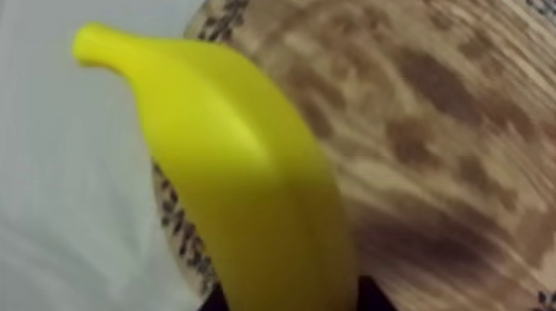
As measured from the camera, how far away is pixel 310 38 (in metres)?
0.303

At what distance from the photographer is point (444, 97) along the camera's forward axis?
0.280 meters

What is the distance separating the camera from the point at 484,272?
0.281 meters

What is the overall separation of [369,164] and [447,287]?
97mm

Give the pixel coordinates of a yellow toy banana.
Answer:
(236, 203)

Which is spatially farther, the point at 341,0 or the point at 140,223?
the point at 140,223

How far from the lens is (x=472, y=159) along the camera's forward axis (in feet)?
0.914

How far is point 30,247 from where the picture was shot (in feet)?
1.361

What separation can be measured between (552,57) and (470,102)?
0.062 metres

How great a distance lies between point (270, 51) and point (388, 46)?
0.256ft

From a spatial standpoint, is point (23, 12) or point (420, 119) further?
point (23, 12)

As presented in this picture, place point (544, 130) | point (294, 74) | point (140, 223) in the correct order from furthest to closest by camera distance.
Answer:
point (140, 223) → point (294, 74) → point (544, 130)

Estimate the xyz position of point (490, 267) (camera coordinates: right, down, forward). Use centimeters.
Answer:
(13.7, 7.2, 28.0)

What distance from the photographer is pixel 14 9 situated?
1.204 ft

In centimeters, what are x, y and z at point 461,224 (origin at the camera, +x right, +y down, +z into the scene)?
(11.7, 4.4, 28.4)

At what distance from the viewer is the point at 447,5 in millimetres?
273

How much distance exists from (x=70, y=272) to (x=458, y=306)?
0.328 m

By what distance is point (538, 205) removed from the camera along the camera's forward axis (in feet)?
0.874
